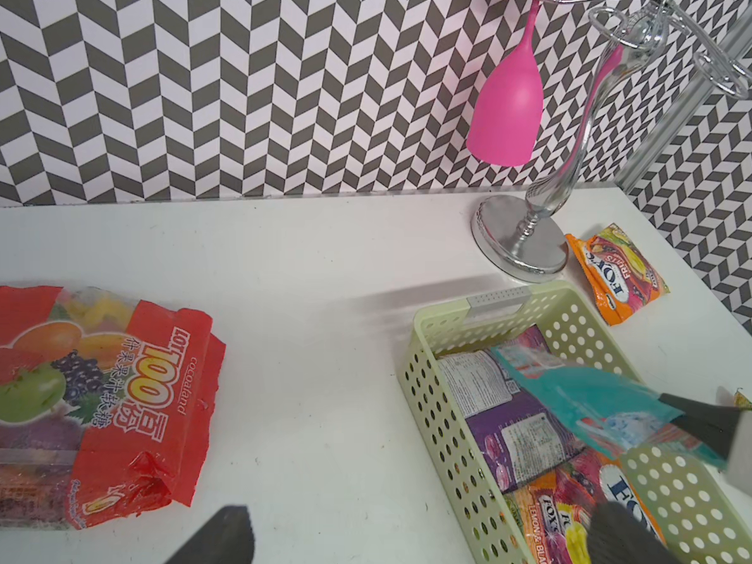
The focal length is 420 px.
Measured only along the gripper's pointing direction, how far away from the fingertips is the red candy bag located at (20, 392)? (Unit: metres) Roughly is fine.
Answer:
0.14 m
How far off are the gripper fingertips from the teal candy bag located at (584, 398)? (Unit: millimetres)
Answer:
236 mm
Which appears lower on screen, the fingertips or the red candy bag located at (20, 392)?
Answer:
the fingertips
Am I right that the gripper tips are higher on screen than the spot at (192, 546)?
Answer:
yes
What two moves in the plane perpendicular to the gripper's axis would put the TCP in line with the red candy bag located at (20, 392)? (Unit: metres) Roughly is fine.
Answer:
left 0.24 m, down 0.10 m
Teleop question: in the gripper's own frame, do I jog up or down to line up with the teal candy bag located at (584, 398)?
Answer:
down
